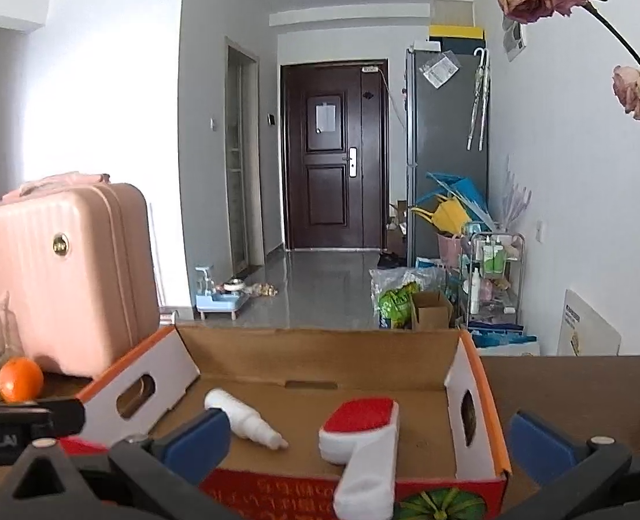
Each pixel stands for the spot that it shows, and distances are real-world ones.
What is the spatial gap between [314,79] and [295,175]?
3.594ft

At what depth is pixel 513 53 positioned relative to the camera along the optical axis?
73.96 inches

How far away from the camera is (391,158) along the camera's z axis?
4474 mm

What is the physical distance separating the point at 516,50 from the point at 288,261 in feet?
10.13

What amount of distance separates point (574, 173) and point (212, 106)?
2.63 metres

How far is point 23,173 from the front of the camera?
2873 mm

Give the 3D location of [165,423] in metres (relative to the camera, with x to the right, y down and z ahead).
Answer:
(-0.157, 0.157, 0.387)

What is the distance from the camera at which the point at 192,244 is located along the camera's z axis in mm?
2902

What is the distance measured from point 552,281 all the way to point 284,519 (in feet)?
4.91

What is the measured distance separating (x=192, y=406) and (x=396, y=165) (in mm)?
4324

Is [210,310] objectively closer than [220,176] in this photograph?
Yes

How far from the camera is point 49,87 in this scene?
105.42 inches

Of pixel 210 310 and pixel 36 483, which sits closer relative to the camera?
pixel 36 483

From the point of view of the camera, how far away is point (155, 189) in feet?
8.84

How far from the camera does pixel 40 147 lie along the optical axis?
2794mm

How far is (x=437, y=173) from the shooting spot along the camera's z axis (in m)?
2.65

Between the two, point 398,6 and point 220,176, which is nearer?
point 220,176

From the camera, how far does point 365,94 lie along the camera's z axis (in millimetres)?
4381

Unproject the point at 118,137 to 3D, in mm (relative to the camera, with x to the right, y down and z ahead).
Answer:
(-1389, -860, 2654)

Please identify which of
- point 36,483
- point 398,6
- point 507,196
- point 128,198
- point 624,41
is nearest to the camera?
point 36,483

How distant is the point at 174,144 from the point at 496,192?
2.04m

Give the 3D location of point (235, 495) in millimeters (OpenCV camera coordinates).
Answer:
(-55, 141, 232)

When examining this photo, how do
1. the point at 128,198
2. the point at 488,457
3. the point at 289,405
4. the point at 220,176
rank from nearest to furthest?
the point at 488,457
the point at 289,405
the point at 128,198
the point at 220,176
